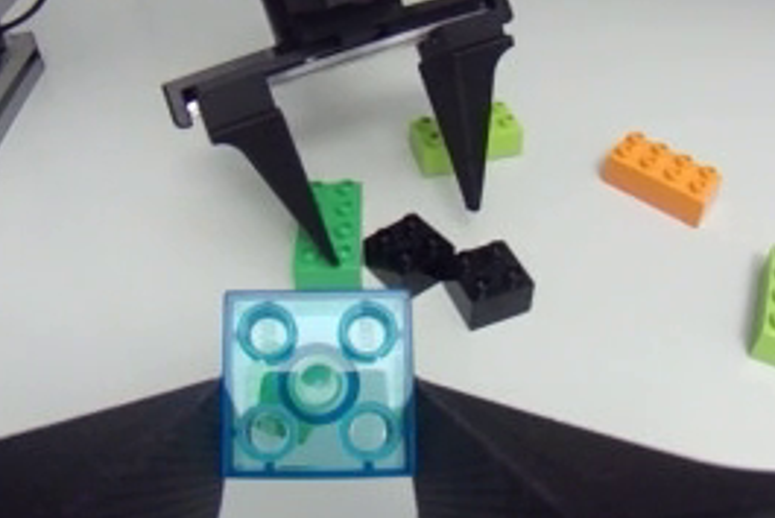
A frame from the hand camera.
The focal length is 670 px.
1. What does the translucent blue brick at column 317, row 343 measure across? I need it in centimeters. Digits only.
3.0
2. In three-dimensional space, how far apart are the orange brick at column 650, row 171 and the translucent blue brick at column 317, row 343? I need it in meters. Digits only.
0.292
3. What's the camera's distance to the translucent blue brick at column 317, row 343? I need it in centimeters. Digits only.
10.8
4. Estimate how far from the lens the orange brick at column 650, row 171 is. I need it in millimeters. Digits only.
335
